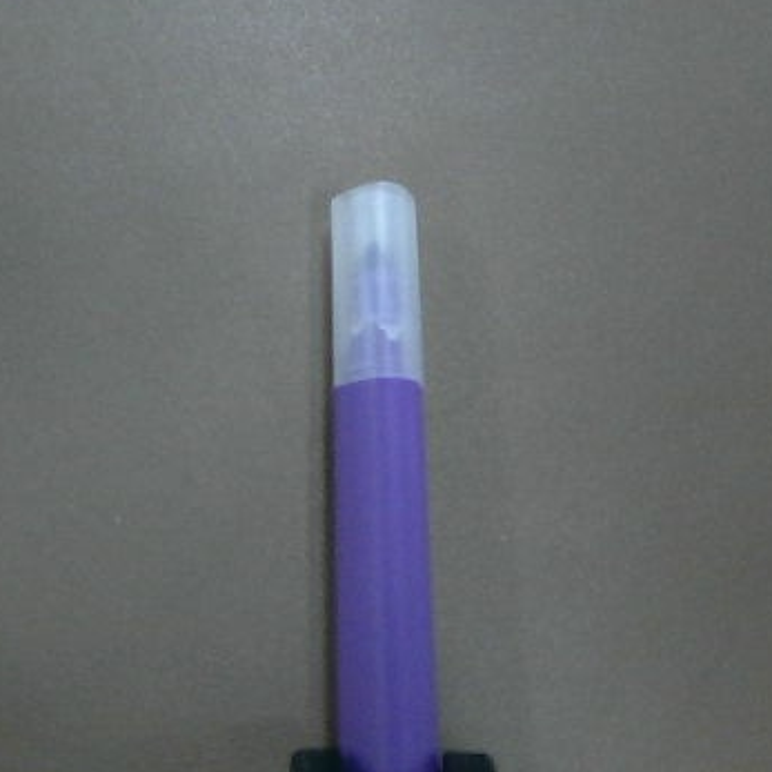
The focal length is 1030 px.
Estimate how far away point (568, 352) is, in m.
0.192
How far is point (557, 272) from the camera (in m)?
0.198
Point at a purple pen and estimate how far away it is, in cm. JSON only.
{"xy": [386, 701], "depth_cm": 15.0}
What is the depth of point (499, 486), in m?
0.182
